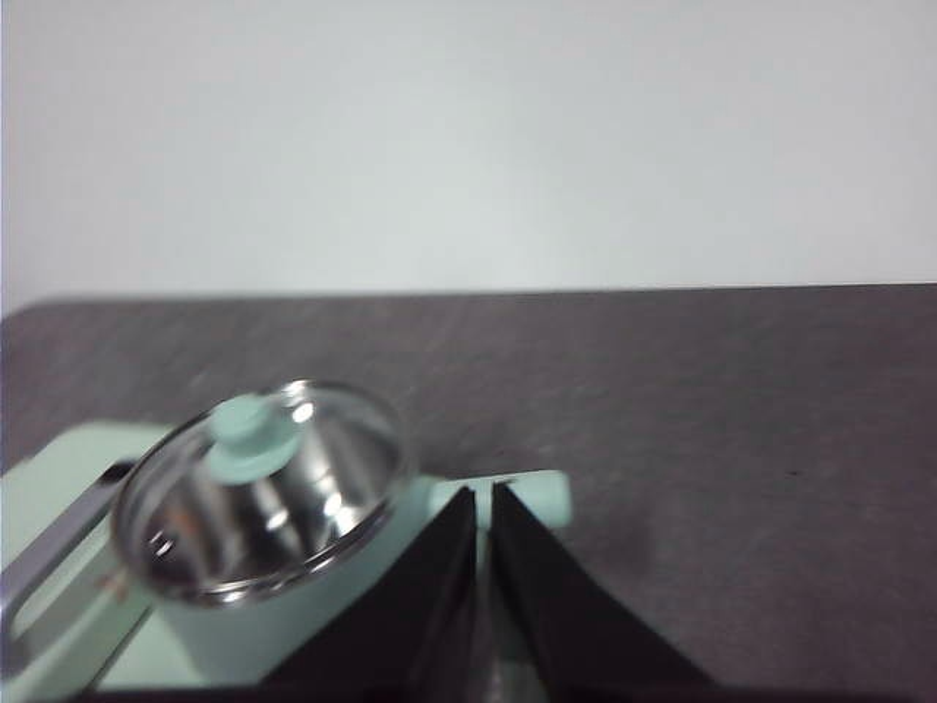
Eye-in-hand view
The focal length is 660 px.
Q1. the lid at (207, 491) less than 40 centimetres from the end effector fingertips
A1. yes

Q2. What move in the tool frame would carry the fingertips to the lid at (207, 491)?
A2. left 16.2 centimetres / down 14.9 centimetres / forward 23.3 centimetres

